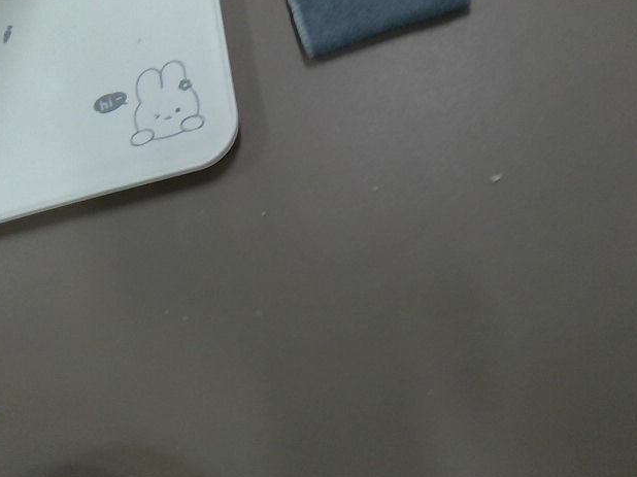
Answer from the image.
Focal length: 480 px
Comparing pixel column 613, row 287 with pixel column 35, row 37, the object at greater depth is pixel column 35, row 37.
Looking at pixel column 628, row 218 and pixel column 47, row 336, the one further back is pixel column 47, row 336.
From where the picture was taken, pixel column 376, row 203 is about 319 millimeters away.
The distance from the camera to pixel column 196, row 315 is 326 millimeters.
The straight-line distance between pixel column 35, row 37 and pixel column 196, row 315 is 283 millimeters.
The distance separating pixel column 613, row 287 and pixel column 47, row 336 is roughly 378 millimeters.
